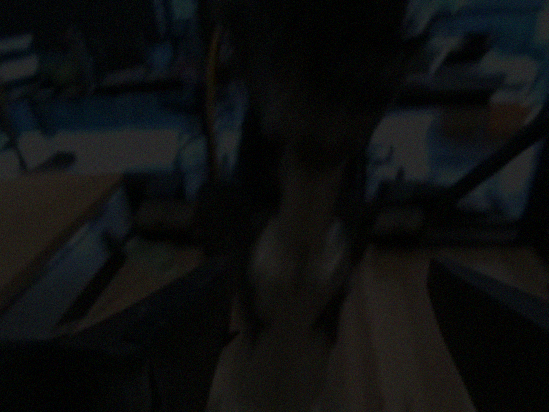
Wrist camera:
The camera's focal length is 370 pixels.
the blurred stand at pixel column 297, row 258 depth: 167 mm
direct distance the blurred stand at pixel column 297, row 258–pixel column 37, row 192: 856 mm
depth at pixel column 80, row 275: 664 mm
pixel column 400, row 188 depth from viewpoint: 695 mm
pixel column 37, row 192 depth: 832 mm
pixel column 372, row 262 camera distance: 664 mm
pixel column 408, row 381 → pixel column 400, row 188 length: 359 mm
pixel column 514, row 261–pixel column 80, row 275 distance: 769 mm
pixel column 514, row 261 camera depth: 633 mm
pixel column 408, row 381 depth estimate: 450 mm
